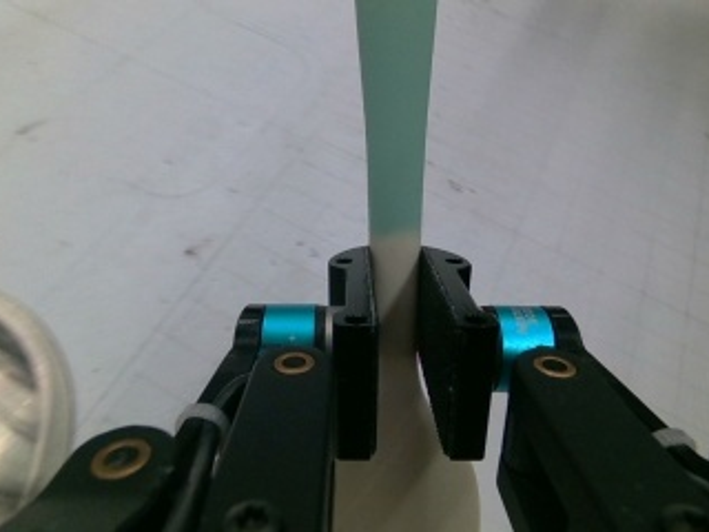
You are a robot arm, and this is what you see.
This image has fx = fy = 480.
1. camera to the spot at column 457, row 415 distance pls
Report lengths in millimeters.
~75 millimeters.
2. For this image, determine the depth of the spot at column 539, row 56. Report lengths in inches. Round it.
~14 inches.
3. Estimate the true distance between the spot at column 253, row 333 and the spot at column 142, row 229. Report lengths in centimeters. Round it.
~18 centimeters.
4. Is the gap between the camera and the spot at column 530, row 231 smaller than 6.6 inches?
No.
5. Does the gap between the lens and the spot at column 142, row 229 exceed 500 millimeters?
No.
